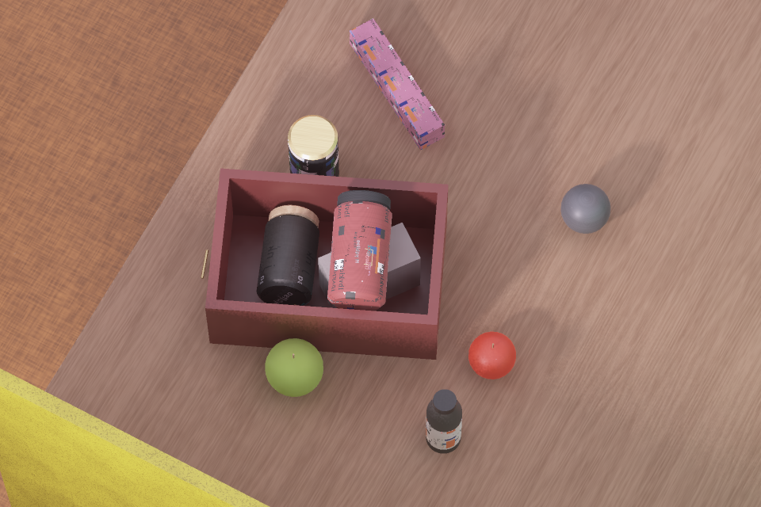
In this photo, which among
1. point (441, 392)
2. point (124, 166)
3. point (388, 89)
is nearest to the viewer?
point (441, 392)

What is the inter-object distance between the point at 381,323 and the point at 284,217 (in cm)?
21.4

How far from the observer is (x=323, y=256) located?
4.463 metres

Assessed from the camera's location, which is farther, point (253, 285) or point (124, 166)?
point (124, 166)

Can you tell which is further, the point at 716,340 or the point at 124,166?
the point at 124,166

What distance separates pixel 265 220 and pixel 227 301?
20.8 centimetres

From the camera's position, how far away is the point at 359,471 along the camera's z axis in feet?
14.568

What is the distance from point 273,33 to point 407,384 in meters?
0.551

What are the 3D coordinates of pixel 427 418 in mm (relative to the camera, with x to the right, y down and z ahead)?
(60, 212, 4375)

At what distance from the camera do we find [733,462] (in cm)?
444.4

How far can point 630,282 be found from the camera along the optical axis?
14.917 feet

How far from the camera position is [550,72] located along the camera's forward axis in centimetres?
467.3

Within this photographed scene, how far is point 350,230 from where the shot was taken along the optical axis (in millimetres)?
4403

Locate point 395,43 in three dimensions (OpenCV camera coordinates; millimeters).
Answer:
(21, -289, 4692)

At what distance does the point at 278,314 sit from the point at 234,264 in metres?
0.178

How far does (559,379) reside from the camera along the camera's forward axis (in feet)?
14.736

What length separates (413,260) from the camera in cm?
446.0
